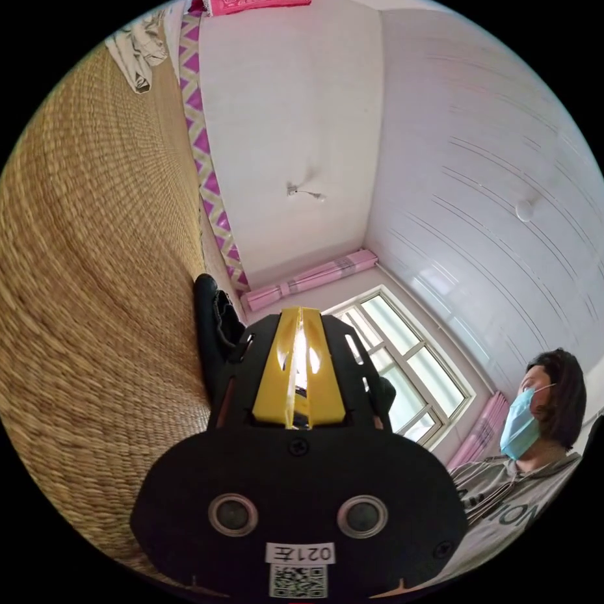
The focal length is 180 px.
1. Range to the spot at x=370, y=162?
2330 millimeters
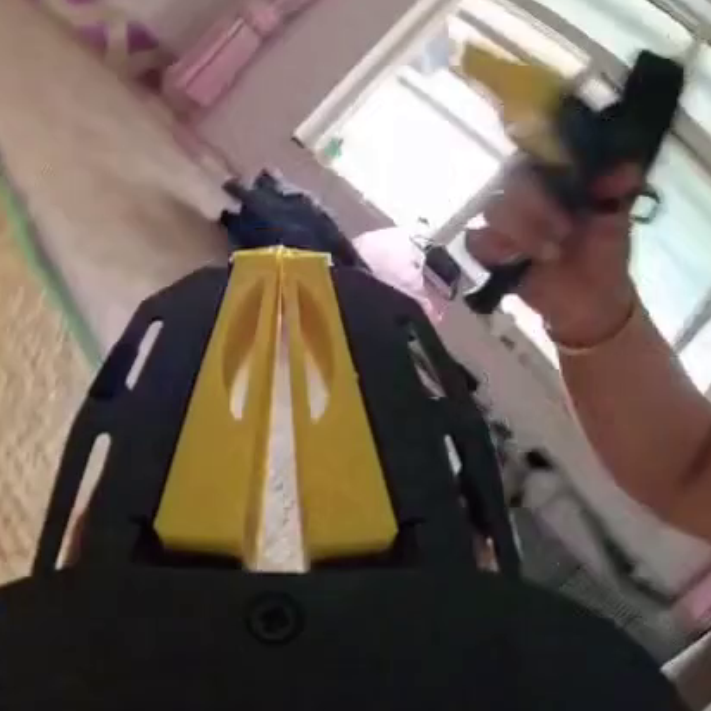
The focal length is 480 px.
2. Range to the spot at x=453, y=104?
2390 millimeters
